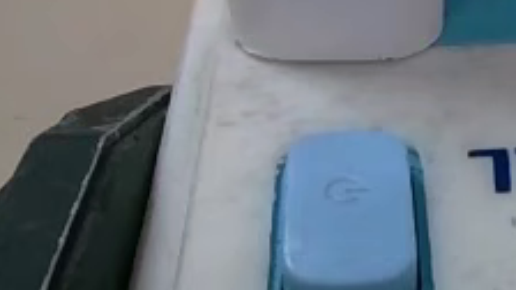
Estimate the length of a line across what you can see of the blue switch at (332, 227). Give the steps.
True span ≈ 1.1 cm
Edge pixels: (275, 227), (418, 227)
Span in pixels = 418 − 275 = 143 px
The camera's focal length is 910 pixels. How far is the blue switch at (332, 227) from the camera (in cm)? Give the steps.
Depth = focal length × true span / span in pixels = 910 × 1.1 / 143 = 7.0 cm
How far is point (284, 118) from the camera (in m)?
0.088
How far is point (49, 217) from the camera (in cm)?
6.9
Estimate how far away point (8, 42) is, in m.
0.168
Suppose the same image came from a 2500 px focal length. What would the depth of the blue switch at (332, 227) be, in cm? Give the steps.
Depth = focal length × true span / span in pixels = 2500 × 1.1 / 143 = 19.2 cm
